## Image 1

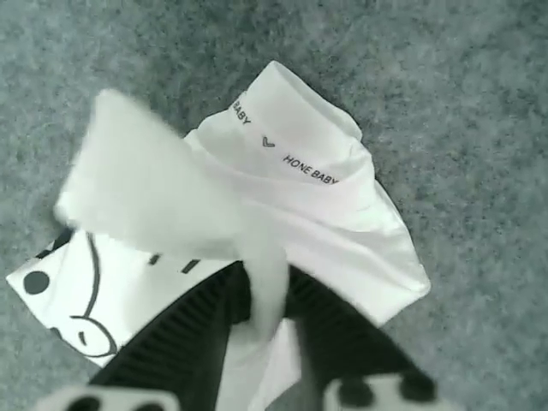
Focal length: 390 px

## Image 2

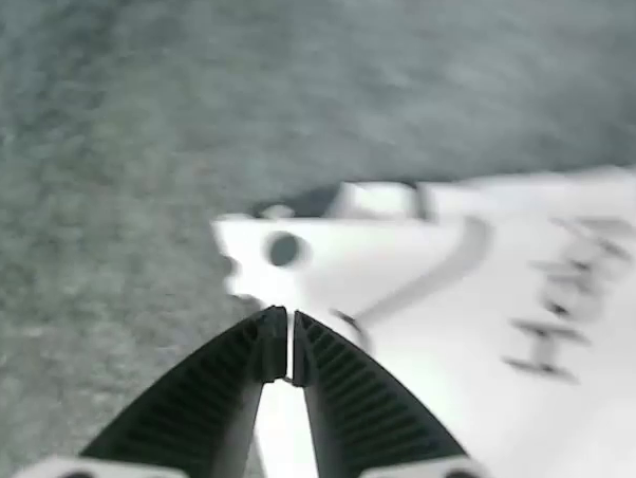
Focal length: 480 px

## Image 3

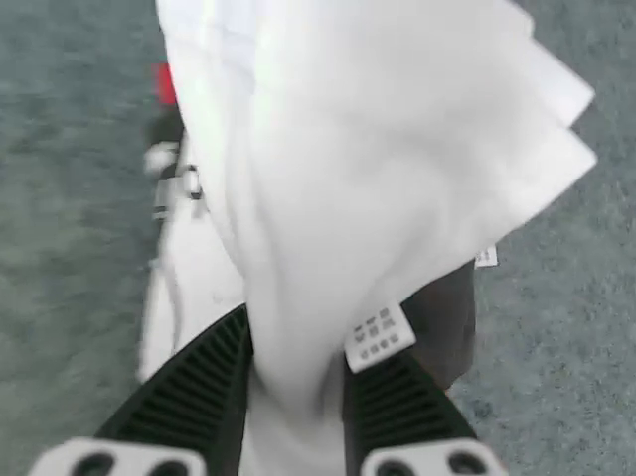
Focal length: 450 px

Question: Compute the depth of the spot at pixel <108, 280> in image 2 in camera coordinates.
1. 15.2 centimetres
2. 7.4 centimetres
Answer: 1.

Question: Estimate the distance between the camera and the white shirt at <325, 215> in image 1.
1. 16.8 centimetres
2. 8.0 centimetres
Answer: 1.

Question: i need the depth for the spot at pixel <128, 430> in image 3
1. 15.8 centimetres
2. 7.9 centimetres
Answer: 2.

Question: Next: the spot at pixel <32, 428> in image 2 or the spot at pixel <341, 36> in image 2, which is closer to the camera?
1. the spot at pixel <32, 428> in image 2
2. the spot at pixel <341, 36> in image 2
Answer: 2.

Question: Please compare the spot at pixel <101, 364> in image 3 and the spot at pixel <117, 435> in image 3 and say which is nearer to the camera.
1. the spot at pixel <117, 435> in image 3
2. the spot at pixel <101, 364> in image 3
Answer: 1.

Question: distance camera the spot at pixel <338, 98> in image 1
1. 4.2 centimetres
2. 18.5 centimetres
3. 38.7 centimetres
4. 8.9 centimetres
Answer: 2.

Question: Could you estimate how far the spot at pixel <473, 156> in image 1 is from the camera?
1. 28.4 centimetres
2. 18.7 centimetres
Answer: 2.

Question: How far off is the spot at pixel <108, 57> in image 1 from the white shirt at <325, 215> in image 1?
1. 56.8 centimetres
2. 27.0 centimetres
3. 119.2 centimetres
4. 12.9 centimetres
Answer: 4.

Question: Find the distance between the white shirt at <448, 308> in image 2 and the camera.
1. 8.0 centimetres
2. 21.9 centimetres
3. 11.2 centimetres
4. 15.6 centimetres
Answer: 4.

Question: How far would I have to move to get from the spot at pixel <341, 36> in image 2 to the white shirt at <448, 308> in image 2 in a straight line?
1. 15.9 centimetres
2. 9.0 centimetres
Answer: 2.

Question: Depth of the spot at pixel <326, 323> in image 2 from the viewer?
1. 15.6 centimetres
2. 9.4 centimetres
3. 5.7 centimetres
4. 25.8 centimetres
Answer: 1.

